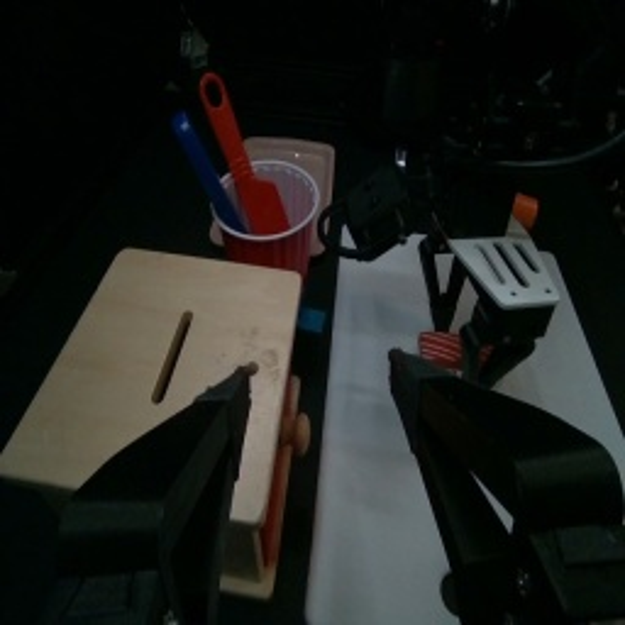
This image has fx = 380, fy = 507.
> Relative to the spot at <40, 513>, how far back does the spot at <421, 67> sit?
30.0 cm
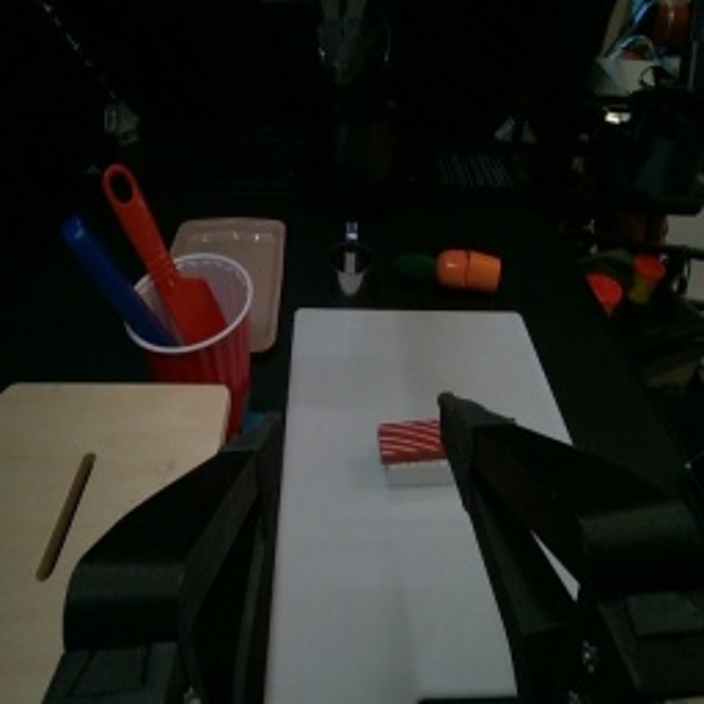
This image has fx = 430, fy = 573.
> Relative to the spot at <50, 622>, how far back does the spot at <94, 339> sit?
29.3 cm
